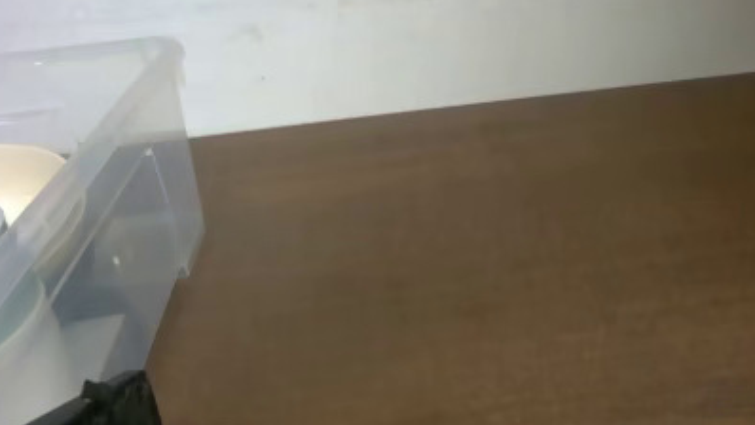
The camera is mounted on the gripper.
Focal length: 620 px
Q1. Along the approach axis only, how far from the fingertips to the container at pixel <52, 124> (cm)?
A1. about 32.5 centimetres

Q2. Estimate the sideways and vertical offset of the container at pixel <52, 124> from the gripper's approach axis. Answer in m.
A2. left 0.280 metres and down 0.070 metres

